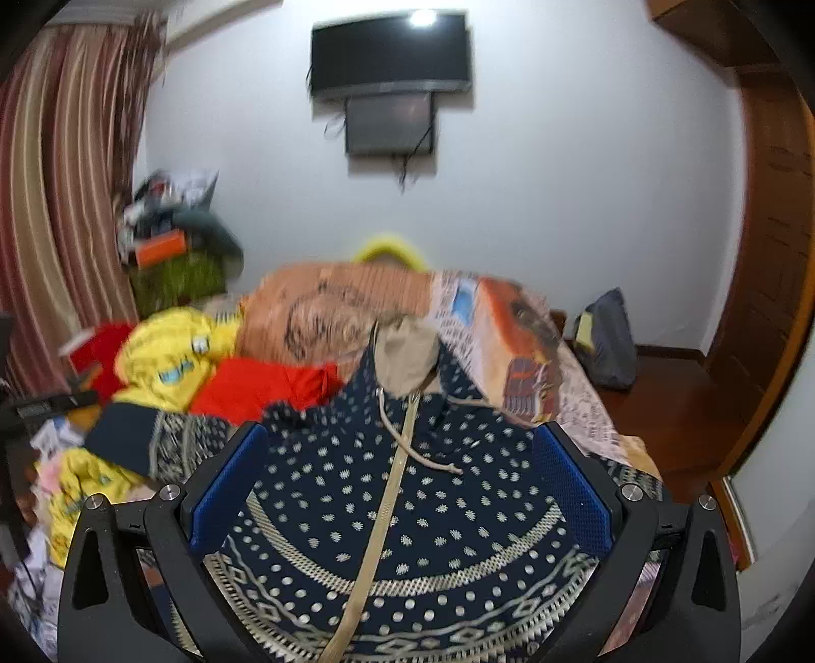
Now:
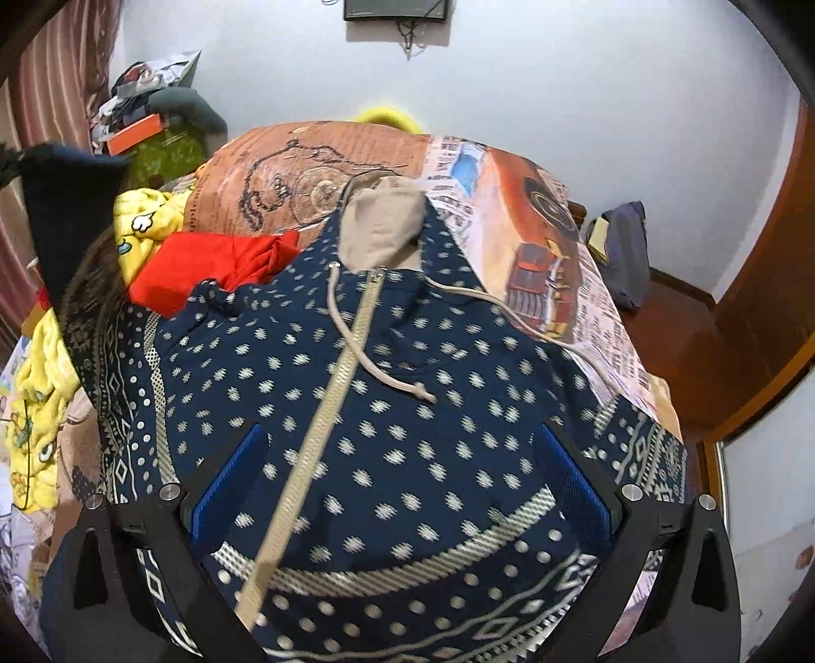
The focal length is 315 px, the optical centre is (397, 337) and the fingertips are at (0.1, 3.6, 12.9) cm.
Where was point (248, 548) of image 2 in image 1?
[349, 574]
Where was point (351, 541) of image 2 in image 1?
[421, 560]
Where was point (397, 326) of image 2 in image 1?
[432, 430]
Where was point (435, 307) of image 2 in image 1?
[455, 415]
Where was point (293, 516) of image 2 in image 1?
[380, 550]
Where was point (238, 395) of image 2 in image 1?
[324, 481]
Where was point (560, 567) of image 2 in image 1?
[563, 561]
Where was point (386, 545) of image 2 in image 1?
[444, 561]
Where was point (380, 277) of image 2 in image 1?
[417, 399]
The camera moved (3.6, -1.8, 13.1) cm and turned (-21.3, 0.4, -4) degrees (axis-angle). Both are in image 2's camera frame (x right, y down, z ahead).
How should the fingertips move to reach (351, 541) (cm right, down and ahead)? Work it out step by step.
Same point in image 1: (421, 560)
Lens distortion: too large to triangulate
Depth by eye: about 15.8 cm
Right of the camera: about -2.8 cm
Down from the camera: about 12.2 cm
Offset = (right, down, depth) - fingertips = (-2.8, 12.2, 15.8) - (0.1, 3.6, 12.9) = (-2.9, 8.6, 2.9) cm
Would the fingertips close on that exact spot? no
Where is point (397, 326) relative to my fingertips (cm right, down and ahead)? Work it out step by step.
Same point in image 1: (432, 430)
Lens distortion: small
With the camera's turn undone = (432, 430) rotated by (21.3, -0.4, 4) degrees = (426, 312)
Parallax in x = 426 - 397 = 29 px
Pixels from centre = 426 - 397 = 29 px
Depth = (focal length * move right - pixels from centre * move ahead) / parallax = (315 * 3.6 - 29 * 13.1) / 29 = (1134 - 379.9) / 29 = 754.1 / 29 = 26.0 cm
Right of the camera = (x - centre x) * depth / focal length = (397 - 397) * 26.0 / 315 = 0.0 cm
Down from the camera = (y - centre y) * depth / focal length = (326 - 337) * 26.0 / 315 = -0.9 cm
Offset = (right, down, depth) - fingertips = (0.0, -0.9, 26.0) - (0.1, 3.6, 12.9) = (-0.1, -4.5, 13.1) cm
Would the fingertips close on that exact spot? no
